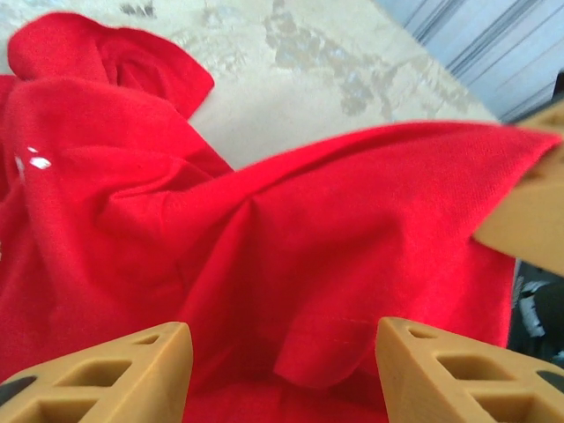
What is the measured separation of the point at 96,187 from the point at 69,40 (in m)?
0.135

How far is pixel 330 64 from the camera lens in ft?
1.249

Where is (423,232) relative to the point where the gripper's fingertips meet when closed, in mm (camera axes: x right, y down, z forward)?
(39, -28, 0)

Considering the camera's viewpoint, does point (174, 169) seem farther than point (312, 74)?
No

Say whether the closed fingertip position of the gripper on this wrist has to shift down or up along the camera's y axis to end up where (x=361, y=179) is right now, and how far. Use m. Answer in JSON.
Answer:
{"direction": "up", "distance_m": 0.044}

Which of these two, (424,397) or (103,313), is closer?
(424,397)

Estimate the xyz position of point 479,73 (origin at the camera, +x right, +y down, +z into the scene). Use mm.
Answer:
(307, -207, 518)

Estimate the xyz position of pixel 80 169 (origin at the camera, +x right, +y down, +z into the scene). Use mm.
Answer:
(-90, -18, 156)

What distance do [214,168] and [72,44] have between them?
0.134 meters

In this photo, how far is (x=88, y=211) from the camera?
0.514 feet

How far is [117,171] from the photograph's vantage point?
0.162 m

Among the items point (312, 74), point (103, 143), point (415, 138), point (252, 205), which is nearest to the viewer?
point (415, 138)

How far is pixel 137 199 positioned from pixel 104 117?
0.045 meters

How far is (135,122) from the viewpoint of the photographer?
0.563 ft

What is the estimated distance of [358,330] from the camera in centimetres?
10.6

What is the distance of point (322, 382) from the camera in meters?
0.115

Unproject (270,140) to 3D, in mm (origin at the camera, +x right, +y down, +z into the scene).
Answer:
(-7, -61, 304)

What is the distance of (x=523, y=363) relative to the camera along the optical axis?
0.066 metres

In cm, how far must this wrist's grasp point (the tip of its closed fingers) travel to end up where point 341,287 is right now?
2.7

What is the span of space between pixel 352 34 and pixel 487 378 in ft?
1.430

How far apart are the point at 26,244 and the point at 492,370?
0.192m

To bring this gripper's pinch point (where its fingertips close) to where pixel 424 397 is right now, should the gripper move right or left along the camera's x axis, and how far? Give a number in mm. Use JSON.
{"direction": "right", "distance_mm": 27}

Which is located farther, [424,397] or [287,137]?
[287,137]

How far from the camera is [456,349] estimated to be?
72 mm

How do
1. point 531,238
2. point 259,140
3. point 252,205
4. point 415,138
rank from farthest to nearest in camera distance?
point 259,140
point 252,205
point 415,138
point 531,238

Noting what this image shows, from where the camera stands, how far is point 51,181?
0.491 ft

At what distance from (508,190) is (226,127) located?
23.7 cm
